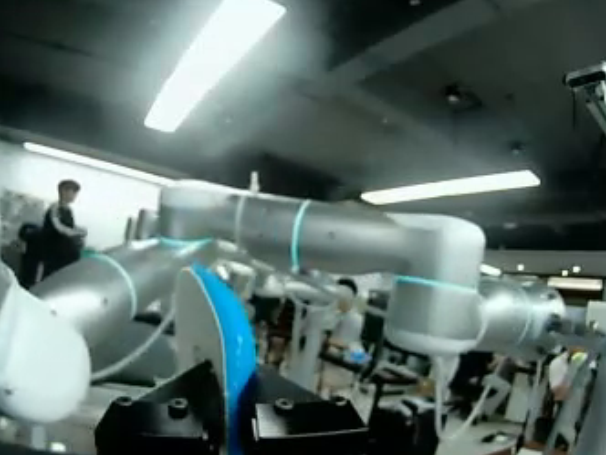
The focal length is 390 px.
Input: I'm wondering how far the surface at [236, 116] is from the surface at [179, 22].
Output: 1.41 m
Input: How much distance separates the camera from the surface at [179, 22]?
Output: 2.51 m
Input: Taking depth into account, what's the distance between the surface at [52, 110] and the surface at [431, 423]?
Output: 5.12 m
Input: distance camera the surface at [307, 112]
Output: 3.61 m
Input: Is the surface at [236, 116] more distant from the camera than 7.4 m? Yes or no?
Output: No
